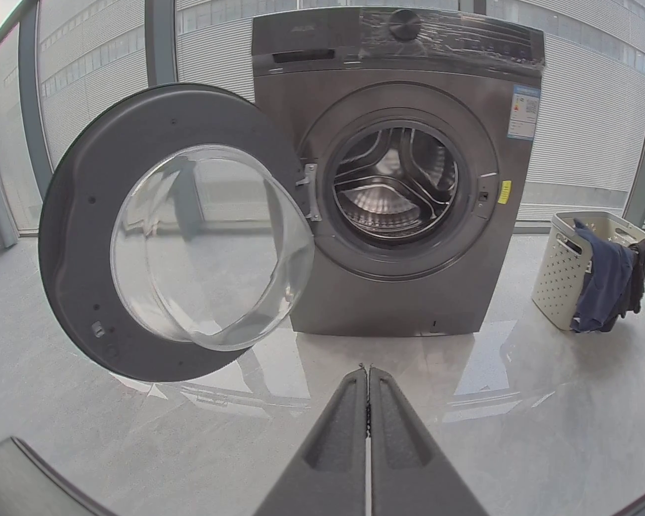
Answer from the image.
> Say which is nearer to the lens: the surface at (522, 350) or the surface at (194, 189).
It's the surface at (194, 189).
> Given the surface at (404, 38) and the surface at (345, 240), return the one farther from the camera.
The surface at (345, 240) is the farther one.
> How far apart, point to point, are the surface at (194, 189) and the surface at (571, 377)?
Around 100.7 cm.
